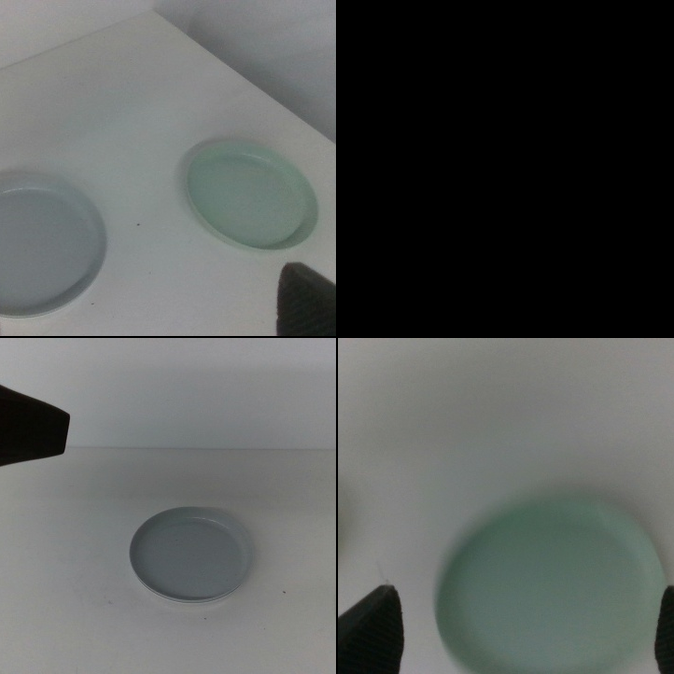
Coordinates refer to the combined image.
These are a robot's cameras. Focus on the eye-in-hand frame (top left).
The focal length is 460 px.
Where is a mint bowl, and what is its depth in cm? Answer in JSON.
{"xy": [251, 193], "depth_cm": 64.8}
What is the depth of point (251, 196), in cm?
64.7
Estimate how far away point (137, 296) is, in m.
0.53
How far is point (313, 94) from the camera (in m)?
0.89
